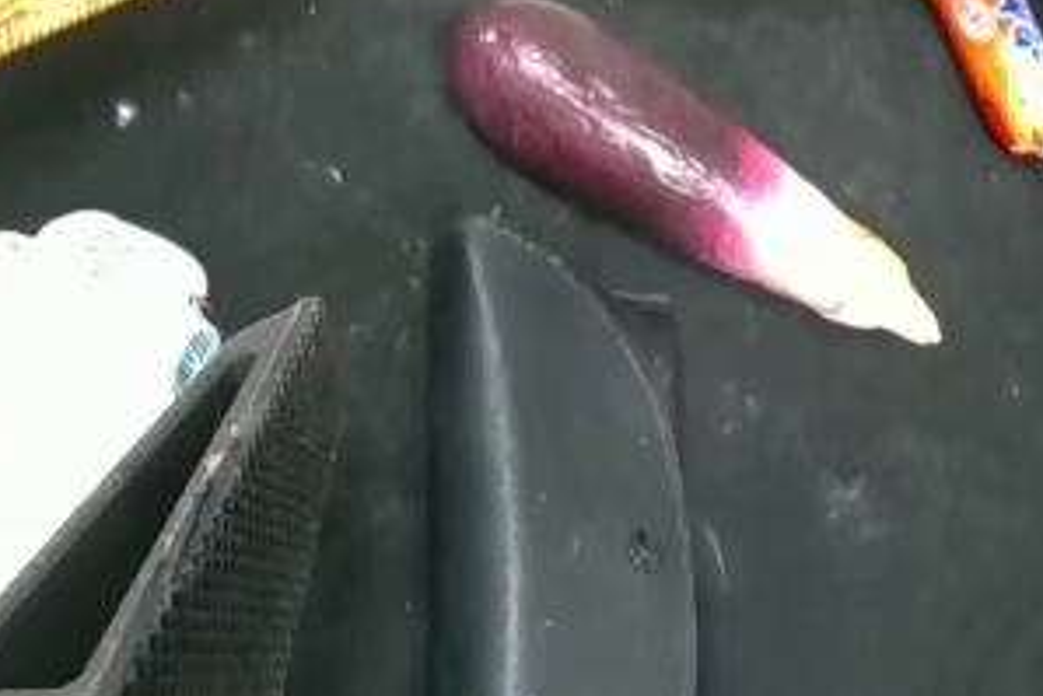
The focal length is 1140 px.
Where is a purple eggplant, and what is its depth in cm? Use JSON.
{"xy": [589, 117], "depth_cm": 31.8}
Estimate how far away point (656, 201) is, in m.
0.325
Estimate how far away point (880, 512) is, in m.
0.338
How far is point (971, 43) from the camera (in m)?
0.403
